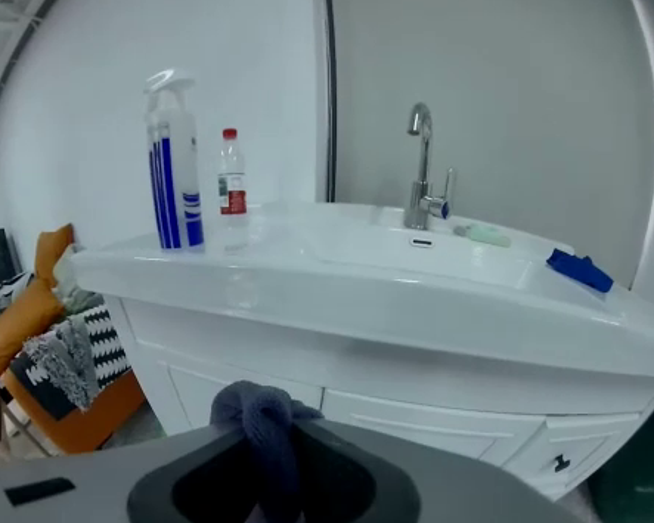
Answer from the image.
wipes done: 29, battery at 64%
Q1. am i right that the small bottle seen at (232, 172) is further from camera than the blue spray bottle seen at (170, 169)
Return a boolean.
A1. true

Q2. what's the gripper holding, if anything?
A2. it's holding a dark bluish-grey cloth.

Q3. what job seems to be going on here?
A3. it looks like the sink counter is being wiped down or cleaned.

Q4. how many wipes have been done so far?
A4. 29 wipes

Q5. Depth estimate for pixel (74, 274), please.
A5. roughly 0.181 m

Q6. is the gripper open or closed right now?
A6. it looks closed around something.

